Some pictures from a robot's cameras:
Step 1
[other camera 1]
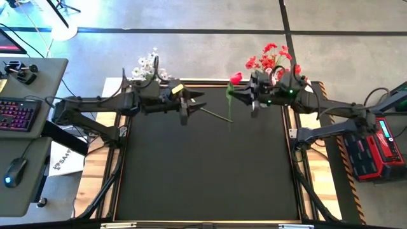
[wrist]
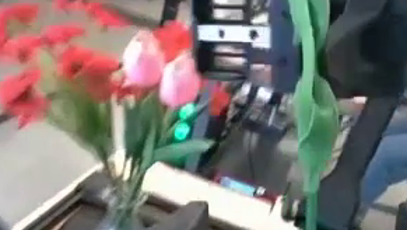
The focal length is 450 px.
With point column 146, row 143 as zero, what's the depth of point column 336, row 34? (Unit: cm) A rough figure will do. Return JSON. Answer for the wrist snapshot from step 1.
{"answer_cm": -28}

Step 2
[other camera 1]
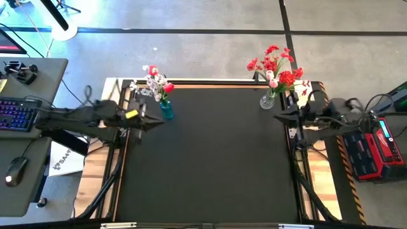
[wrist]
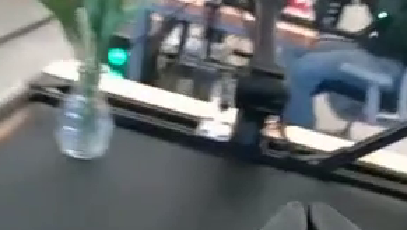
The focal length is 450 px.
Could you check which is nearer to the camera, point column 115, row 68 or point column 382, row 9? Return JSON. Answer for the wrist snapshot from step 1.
{"answer": "point column 382, row 9"}

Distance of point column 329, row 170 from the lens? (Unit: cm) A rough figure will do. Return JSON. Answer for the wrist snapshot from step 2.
{"answer_cm": 75}

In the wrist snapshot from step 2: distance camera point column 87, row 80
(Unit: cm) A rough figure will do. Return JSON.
{"answer_cm": 64}

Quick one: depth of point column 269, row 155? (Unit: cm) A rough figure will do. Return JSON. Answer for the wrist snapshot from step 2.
{"answer_cm": 75}

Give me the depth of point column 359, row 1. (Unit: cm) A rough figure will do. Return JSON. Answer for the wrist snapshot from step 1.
{"answer_cm": 22}

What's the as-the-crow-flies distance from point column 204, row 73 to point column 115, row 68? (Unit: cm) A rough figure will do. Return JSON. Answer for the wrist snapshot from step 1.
{"answer_cm": 16}

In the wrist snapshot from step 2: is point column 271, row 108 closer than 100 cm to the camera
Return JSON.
{"answer": true}

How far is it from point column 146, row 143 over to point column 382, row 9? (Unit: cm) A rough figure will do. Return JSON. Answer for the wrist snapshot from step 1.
{"answer_cm": 31}

